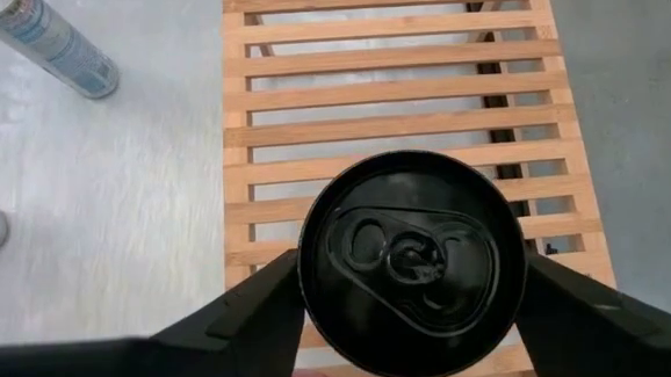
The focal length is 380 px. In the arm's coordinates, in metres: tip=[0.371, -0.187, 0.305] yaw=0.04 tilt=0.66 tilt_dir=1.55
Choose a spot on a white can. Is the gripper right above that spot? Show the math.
White can: at (37, 30)
Spot straight below the gripper: (406, 273)
Offset right in the picture ≈ -0.305 m
Offset up in the picture ≈ 0.241 m
Picture right, in the arm's axes = (cos(yaw), sin(yaw)) = (cos(0.04), sin(0.04)) = (0.999, 0.040)
Picture up, in the arm's axes = (-sin(yaw), cos(yaw)) = (-0.040, 0.999)
Move = offset right · picture right + offset up · picture up = -0.305 · (0.999, 0.040) + 0.241 · (-0.040, 0.999) = (-0.314, 0.229) m
Goal = tip + move = (0.371, -0.187) + (-0.314, 0.229) = (0.057, 0.042) m
Length of the move = √((-0.314)² + 0.229²) = 0.389 m
Lined up (within 0.02 m)? 0.389 ≥ 0.02, so no
